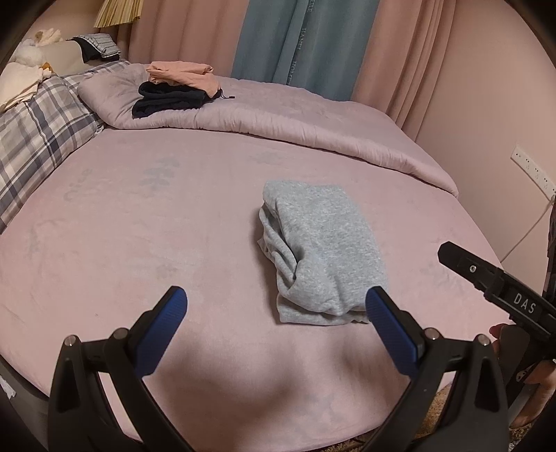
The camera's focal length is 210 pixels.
Which sits in front relative to the camera, the spot at <281, 406> or the peach garment at <181, 75>?
The spot at <281, 406>.
Which sits in front relative to the camera, the folded grey garment at <320, 254> or the pink bed sheet at <139, 216>?
The folded grey garment.
Which sits in front relative to the camera, the spot at <160, 100> or the spot at <315, 378>?
The spot at <315, 378>.
Which sits in front relative to the camera, the spot at <136, 73> or the spot at <377, 382>?
The spot at <377, 382>.
